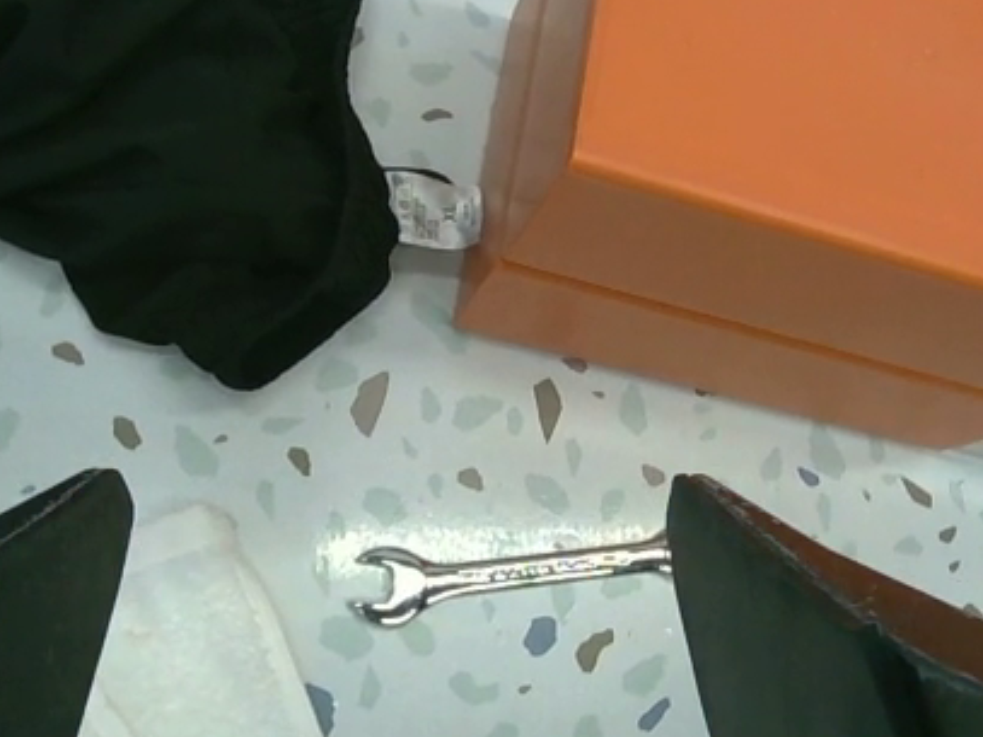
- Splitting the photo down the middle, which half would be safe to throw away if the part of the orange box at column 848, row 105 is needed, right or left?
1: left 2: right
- 1: left
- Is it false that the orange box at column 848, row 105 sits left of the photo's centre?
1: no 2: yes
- 2: yes
